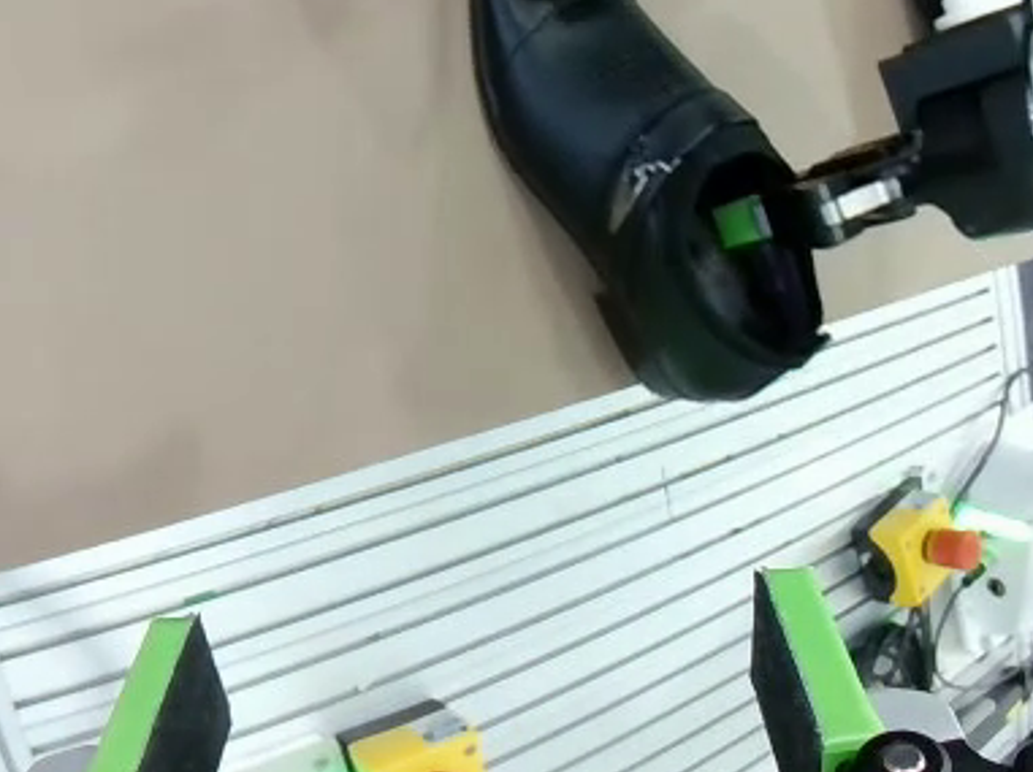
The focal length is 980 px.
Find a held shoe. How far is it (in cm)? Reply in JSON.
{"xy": [614, 120], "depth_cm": 43.8}
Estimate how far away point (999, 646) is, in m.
0.897
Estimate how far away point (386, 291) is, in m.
0.453
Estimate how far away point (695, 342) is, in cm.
44.2
